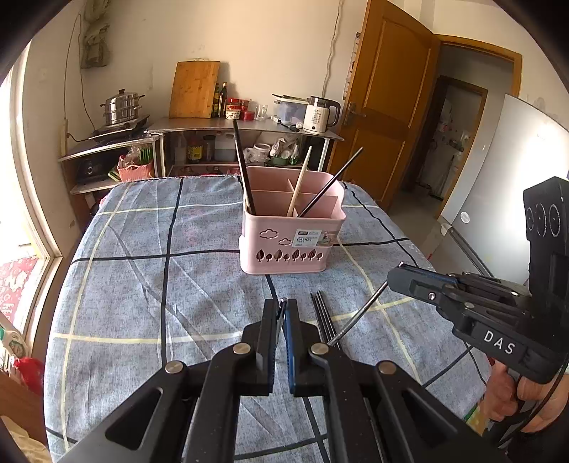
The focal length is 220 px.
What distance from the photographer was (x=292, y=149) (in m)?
1.54

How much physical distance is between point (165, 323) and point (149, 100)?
5.358 feet

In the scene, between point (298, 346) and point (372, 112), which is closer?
point (298, 346)

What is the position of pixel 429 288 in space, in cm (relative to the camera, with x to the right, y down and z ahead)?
(9.7, 2.6, 11.9)

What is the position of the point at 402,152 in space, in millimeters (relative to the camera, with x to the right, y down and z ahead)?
(1030, -830, 1541)

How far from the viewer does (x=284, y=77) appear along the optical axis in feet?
4.10

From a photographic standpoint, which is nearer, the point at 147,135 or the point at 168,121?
the point at 147,135

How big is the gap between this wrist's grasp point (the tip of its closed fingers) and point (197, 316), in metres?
0.19

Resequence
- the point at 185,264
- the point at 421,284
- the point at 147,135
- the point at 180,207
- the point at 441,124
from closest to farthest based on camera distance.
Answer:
the point at 421,284 < the point at 185,264 < the point at 180,207 < the point at 147,135 < the point at 441,124

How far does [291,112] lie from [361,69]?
1.963 ft

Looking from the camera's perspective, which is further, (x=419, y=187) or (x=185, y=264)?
(x=419, y=187)

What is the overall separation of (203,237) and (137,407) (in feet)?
1.19

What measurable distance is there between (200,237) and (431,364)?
461 millimetres

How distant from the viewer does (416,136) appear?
1446mm

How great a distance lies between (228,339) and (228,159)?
147.3 cm

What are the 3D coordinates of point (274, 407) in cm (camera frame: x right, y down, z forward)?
(-0.9, 18.0, 20.1)

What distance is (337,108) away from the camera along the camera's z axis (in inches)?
43.75

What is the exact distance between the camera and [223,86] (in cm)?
116.3

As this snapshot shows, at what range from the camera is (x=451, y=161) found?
9.121 feet

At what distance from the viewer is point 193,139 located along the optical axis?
129.9 cm

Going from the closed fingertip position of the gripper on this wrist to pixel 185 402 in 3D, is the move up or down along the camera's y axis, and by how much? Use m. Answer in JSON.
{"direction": "down", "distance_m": 0.017}

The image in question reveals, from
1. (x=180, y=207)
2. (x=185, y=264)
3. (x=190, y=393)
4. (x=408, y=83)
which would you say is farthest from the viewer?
(x=408, y=83)

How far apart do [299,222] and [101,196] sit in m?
1.61

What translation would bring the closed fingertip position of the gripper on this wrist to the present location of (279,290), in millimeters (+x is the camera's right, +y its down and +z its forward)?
(-3, 28, 199)

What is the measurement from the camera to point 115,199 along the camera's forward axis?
43.2 centimetres

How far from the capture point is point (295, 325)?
9.4 cm

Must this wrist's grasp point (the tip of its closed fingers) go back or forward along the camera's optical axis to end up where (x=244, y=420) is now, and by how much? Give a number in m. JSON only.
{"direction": "forward", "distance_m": 0.054}
